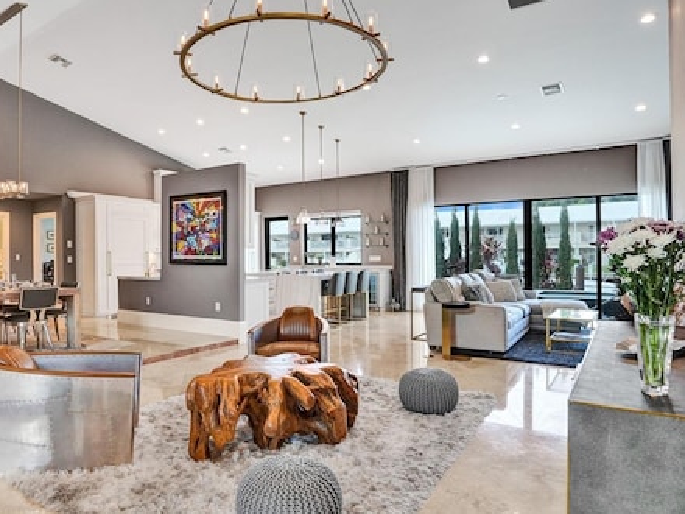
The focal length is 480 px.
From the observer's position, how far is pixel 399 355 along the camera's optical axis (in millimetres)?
6040

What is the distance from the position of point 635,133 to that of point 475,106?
284 cm

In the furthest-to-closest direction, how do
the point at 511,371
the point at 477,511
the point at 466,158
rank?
the point at 466,158, the point at 511,371, the point at 477,511

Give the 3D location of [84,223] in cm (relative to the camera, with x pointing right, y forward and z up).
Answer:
(-517, 917, 67)

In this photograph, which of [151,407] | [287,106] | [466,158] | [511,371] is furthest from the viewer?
[466,158]

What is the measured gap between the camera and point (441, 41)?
6.01m

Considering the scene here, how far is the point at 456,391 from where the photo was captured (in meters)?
3.84

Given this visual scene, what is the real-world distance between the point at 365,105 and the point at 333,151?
228 cm

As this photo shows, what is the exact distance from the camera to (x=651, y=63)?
6326mm

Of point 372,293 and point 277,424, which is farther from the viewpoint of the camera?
point 372,293

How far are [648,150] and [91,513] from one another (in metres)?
9.45

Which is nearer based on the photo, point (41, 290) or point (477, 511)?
point (477, 511)

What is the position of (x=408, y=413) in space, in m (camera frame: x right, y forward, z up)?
(0.49, 3.78, -1.20)

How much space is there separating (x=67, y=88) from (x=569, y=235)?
31.3ft

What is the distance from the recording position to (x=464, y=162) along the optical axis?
33.7 feet

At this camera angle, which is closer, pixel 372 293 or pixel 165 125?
pixel 165 125

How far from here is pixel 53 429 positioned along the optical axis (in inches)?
102

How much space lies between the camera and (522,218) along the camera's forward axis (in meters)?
10.0

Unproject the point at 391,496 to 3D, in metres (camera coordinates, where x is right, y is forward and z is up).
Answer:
(0.24, 2.53, -1.22)

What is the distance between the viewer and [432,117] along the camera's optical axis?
813 centimetres

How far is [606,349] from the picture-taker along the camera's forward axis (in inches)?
88.6

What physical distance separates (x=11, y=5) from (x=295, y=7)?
342 centimetres

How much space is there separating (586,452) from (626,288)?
59cm
